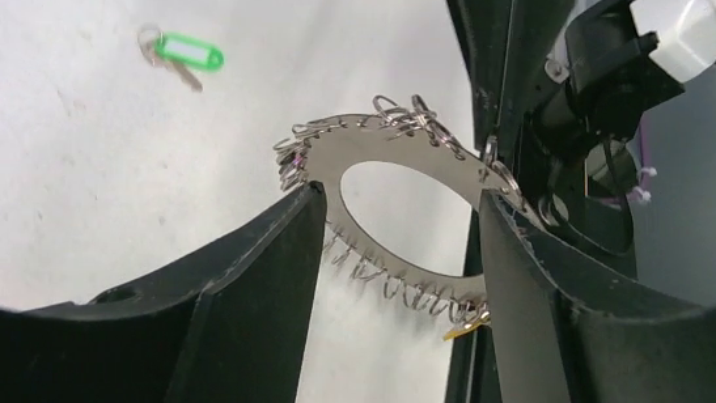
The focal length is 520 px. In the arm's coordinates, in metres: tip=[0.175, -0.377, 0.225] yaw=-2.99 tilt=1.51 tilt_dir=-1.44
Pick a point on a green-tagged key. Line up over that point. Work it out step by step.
Green-tagged key: at (178, 47)
Going straight down, the gripper lands at: (279, 353)
Error right in the picture ≈ -0.112 m
Error up in the picture ≈ 0.200 m
Picture right, in the arm's axes = (cos(yaw), sin(yaw)) = (cos(-2.99), sin(-2.99)) = (-0.989, -0.151)
Picture up, in the arm's axes = (-sin(yaw), cos(yaw)) = (0.151, -0.989)
Move = error right × picture right + error up × picture up = -0.112 × (-0.989, -0.151) + 0.200 × (0.151, -0.989) = (0.141, -0.181) m
Target = tip + move = (0.175, -0.377) + (0.141, -0.181) = (0.316, -0.558) m
Distance to move = √(0.141² + (-0.181)²) = 0.229 m
Lined up to begin with (within 0.02 m)? 0.229 ≥ 0.02, so no
